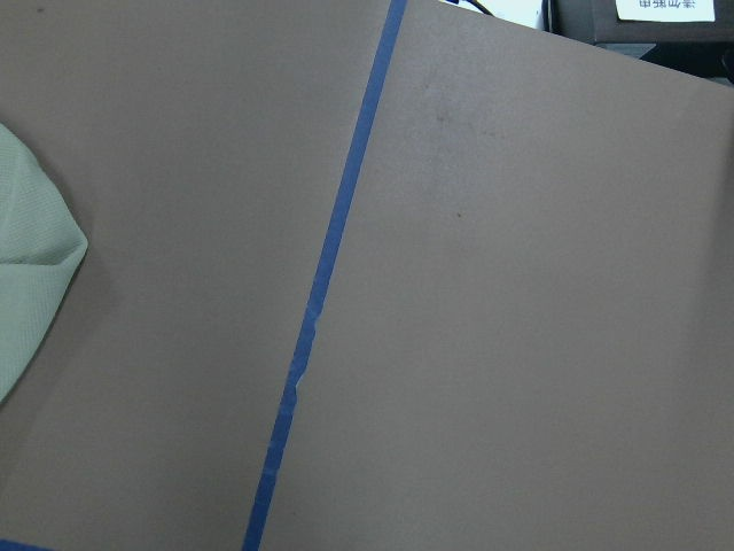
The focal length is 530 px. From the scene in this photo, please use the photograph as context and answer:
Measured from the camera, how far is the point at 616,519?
13.69 inches

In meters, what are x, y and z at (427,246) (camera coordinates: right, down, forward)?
(0.038, -0.018, 0.347)

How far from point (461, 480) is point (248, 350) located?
15.9 cm

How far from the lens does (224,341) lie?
332mm

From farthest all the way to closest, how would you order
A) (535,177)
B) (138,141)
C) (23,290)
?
(535,177) > (138,141) > (23,290)

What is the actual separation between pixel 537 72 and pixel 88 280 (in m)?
0.322

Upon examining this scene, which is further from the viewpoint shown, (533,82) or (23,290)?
(533,82)

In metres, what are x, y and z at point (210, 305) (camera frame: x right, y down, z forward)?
(-0.099, 0.020, 0.333)

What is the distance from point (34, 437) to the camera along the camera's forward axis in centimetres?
31.9

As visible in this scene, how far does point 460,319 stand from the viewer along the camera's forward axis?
346mm

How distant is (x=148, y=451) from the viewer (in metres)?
0.324

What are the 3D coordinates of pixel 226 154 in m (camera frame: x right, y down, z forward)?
(-0.091, -0.076, 0.339)

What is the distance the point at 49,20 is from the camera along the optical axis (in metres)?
0.334

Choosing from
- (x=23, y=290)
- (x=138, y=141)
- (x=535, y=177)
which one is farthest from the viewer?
(x=535, y=177)

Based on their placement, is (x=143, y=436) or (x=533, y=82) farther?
(x=533, y=82)

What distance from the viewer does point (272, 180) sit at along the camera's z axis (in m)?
0.341

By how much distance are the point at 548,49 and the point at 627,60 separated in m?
0.057

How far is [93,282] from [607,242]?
0.334 m

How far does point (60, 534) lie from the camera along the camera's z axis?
1.039ft

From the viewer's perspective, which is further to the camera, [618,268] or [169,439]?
[618,268]

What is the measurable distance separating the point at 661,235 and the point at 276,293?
0.262 meters

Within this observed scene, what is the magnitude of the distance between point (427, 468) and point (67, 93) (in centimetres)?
32.9

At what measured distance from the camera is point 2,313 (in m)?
0.313
